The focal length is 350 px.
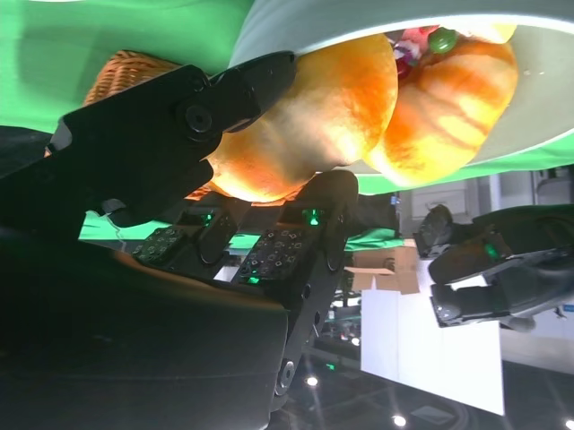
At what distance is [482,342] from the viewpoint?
2155 millimetres

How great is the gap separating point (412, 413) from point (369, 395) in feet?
2.080

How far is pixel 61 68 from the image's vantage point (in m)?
0.303

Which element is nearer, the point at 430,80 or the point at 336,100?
the point at 336,100

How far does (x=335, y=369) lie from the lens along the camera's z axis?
17.596ft

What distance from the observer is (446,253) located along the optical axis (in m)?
0.278

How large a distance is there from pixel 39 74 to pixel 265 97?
324 millimetres

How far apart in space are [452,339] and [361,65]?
257.5 centimetres

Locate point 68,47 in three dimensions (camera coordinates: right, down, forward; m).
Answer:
(-0.176, -0.131, 0.273)

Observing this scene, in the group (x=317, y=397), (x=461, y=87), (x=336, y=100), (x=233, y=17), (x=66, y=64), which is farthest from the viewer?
(x=317, y=397)

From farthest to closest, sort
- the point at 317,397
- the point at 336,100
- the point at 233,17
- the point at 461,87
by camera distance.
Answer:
the point at 317,397, the point at 233,17, the point at 461,87, the point at 336,100

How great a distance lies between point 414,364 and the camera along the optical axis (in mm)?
2484

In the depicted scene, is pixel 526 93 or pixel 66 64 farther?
pixel 66 64

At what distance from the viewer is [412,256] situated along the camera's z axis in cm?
242.2

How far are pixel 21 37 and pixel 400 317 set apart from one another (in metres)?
2.693

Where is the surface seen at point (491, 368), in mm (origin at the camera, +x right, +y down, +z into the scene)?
(1221, 947, 2109)

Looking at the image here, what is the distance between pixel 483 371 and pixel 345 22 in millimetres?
2561

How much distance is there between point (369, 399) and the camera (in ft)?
15.413

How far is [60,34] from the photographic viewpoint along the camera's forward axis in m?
0.256

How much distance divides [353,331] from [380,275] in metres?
3.075

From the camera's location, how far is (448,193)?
2070 millimetres

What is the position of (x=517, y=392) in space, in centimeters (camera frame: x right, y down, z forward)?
(303.8, 241.0, 464.3)

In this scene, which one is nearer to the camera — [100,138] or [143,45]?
[100,138]
